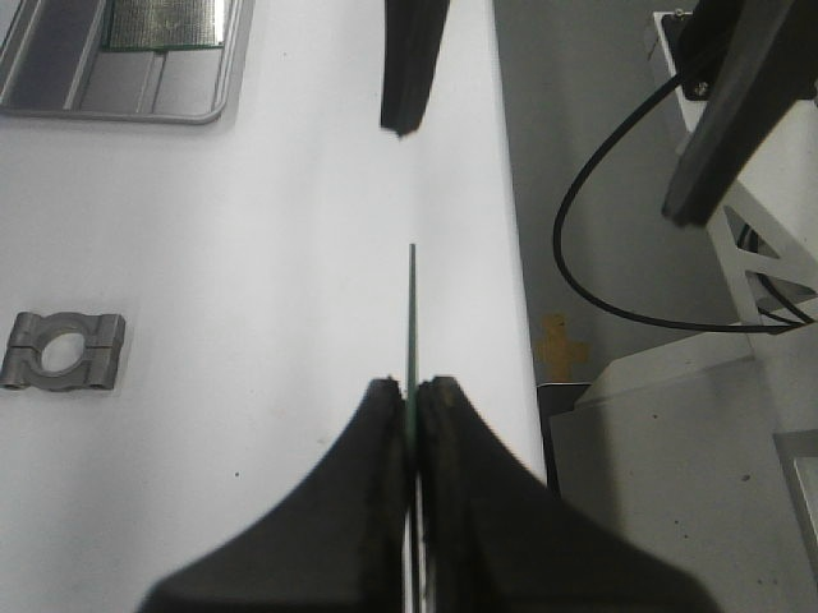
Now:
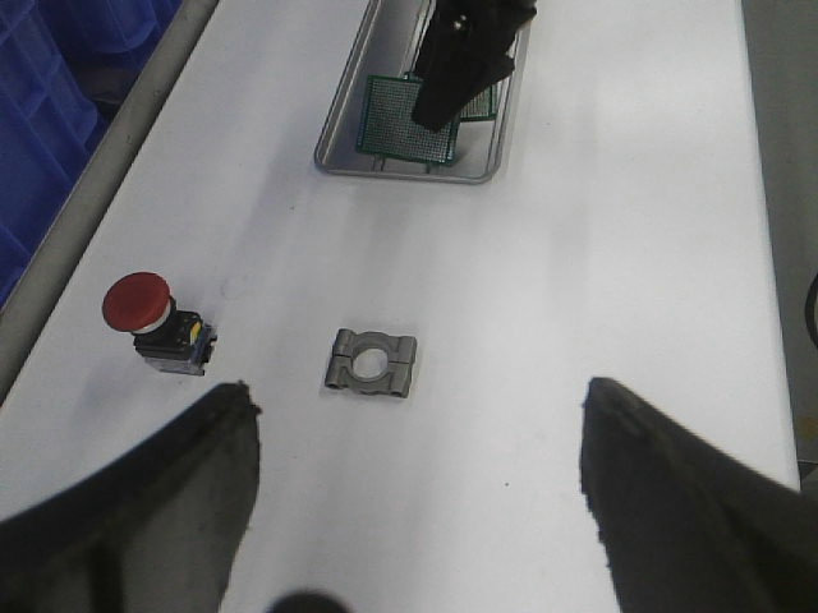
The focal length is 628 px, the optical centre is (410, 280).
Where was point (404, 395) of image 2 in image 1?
[108, 386]
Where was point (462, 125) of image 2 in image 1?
[179, 54]
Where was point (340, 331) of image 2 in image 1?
[20, 316]
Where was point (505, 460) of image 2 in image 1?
[235, 447]
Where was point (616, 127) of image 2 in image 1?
[360, 58]
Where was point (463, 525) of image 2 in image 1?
[184, 532]
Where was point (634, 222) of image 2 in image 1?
[379, 164]
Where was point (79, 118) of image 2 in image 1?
out of view
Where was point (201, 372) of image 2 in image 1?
out of view
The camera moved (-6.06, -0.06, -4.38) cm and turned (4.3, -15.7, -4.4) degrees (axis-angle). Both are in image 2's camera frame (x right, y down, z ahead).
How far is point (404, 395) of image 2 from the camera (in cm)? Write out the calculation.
In image 1: (108, 386)
Lens distortion: small
Corrected for the turn = (108, 386) rotated by (-4.3, 15.7, 4.4) degrees = (289, 408)
Disparity in x = 289 − 404 = -115 px
Pixels from centre = 289 − 410 = -121 px
Depth = (focal length × move right − pixels from centre × move ahead) / disparity = (628 × (-6.06) − (-121) × (-4.38)) / (-115) = (-3805.68 − 529.98) / (-115) = -4335.66 / (-115) = 37.7 cm
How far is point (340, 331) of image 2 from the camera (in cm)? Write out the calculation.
In image 1: (20, 316)
Lens distortion: small
Corrected for the turn = (20, 316) rotated by (-4.3, 15.7, 4.4) degrees = (224, 336)
Disparity in x = 224 − 340 = -116 px
Pixels from centre = 224 − 410 = -186 px
Depth = (focal length × move right − pixels from centre × move ahead) / disparity = (628 × (-6.06) − (-186) × (-4.38)) / (-116) = (-3805.68 − 814.68) / (-116) = -4620.36 / (-116) = 39.8 cm
